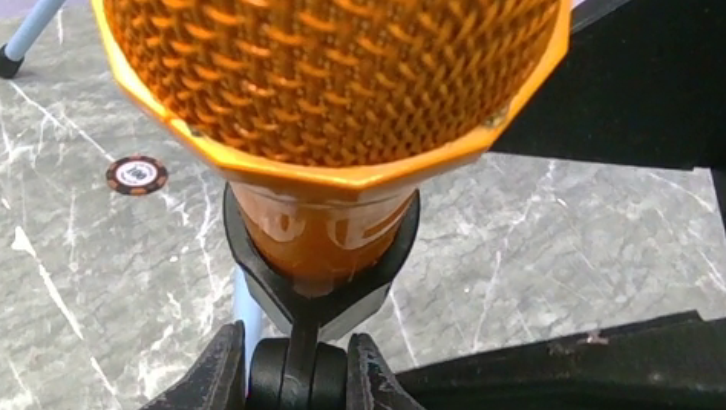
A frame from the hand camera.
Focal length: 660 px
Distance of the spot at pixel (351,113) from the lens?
7.1 cm

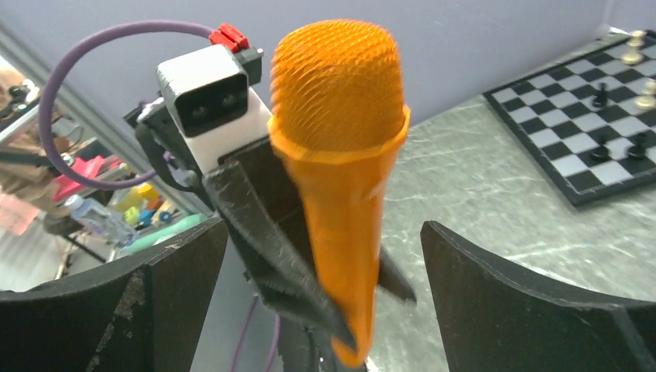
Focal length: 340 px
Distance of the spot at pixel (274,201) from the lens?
22.0 cm

